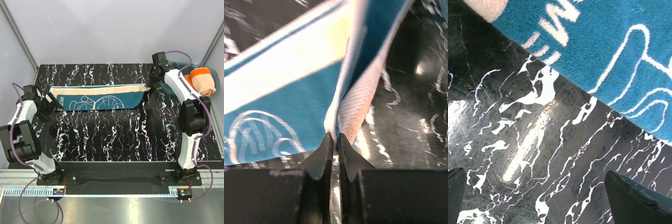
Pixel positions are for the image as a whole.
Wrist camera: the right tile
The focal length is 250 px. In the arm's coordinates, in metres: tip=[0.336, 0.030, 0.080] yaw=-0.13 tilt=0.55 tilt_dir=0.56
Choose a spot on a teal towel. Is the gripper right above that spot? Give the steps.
Teal towel: pixel (638, 54)
Where the gripper would land: (500, 129)
Offset right in the image ≈ 0.120 m
Offset up in the image ≈ 0.055 m
Image right, in the arm's axes = (cos(yaw), sin(yaw)) = (cos(-0.13), sin(-0.13)) = (0.992, -0.130)
Image up, in the arm's axes = (-sin(yaw), cos(yaw)) = (0.130, 0.992)
Move = offset right × image right + offset up × image up = 0.120 × (0.992, -0.130) + 0.055 × (0.130, 0.992) = (0.126, 0.039) m
Target = tip + move = (0.336, 0.030) + (0.126, 0.039) = (0.462, 0.069) m
Length of the move = √(0.126² + 0.039²) = 0.132 m
Lined up (within 0.02 m)? 0.132 ≥ 0.02, so no
